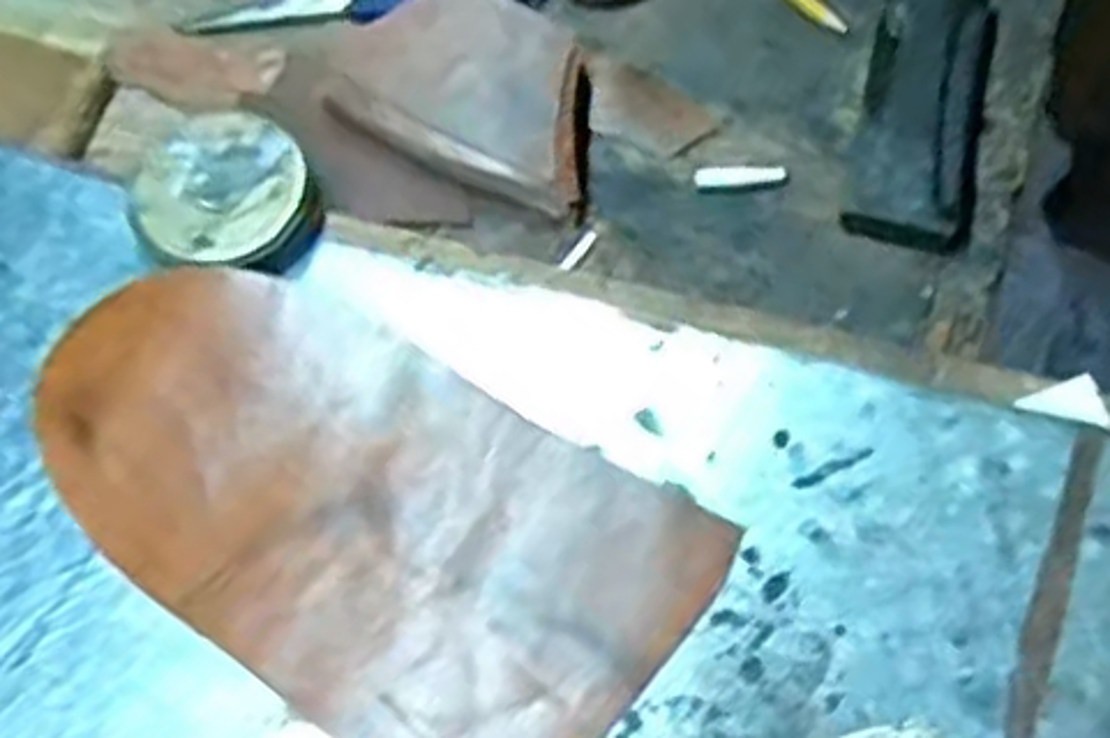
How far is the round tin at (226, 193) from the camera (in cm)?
56.8
